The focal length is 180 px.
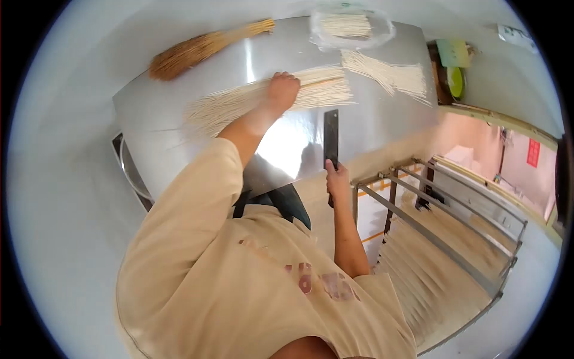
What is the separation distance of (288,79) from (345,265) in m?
0.52

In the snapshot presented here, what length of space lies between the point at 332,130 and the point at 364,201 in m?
1.28

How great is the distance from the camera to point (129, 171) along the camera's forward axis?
0.97 m

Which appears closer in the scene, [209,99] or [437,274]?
[209,99]

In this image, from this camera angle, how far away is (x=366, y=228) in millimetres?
1759

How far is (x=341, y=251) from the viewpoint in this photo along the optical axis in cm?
44.6

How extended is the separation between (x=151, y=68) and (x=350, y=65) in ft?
2.21

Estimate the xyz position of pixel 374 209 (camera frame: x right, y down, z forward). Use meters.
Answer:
(0.829, 0.276, 1.611)

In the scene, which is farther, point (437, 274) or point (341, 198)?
point (437, 274)

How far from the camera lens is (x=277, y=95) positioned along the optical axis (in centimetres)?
43.8

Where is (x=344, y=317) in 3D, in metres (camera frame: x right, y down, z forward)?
(0.081, 0.197, 0.201)

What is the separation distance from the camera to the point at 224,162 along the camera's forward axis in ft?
0.91

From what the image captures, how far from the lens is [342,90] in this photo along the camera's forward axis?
58.1 centimetres

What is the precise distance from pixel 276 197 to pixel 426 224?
1.08 meters

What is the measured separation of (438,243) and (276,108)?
119.3 centimetres

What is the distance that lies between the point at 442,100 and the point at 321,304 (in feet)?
5.92

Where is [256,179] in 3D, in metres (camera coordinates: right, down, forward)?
(-0.109, -0.004, 0.641)

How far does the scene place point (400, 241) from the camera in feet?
4.18

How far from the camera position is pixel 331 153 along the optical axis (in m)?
0.56

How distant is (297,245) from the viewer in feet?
1.20

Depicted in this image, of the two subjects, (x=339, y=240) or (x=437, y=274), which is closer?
(x=339, y=240)
